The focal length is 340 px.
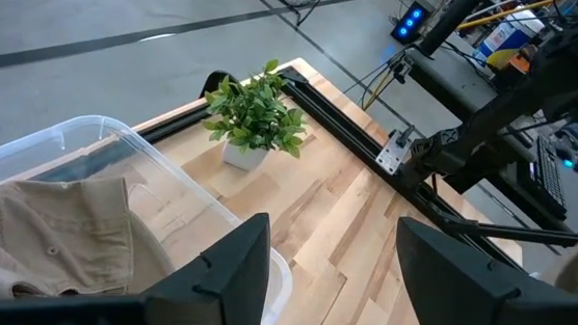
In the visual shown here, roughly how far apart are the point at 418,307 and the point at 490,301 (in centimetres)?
3.2

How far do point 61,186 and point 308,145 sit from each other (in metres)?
0.47

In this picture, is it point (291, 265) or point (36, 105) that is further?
point (36, 105)

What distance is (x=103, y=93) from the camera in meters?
1.63

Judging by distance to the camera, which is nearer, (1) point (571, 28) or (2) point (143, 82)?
(1) point (571, 28)

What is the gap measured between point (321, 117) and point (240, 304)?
2.292ft

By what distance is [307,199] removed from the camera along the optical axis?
0.59 m

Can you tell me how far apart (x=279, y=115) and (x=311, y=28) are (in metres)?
2.92

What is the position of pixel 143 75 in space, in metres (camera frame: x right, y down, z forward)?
(-0.764, -0.461, 1.830)

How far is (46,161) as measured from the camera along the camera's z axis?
0.30 meters

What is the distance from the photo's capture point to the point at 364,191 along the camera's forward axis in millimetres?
678

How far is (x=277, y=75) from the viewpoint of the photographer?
0.50 meters

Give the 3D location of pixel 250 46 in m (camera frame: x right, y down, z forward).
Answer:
(-0.280, -0.848, 2.492)

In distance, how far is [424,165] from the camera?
26.63 inches

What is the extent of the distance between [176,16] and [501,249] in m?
2.32

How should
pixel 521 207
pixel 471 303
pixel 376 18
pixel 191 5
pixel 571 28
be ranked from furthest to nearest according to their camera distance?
pixel 376 18
pixel 191 5
pixel 521 207
pixel 571 28
pixel 471 303

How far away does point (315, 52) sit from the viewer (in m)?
2.89

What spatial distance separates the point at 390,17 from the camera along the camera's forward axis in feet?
14.71

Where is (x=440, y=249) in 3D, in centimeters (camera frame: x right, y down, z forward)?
(3.6, 2.1, 7.8)

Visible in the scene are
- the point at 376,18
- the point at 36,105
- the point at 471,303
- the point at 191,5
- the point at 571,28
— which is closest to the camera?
the point at 471,303

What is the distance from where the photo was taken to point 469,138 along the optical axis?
1.926 ft

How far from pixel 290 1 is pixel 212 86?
278.0 centimetres

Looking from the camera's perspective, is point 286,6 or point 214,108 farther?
point 286,6
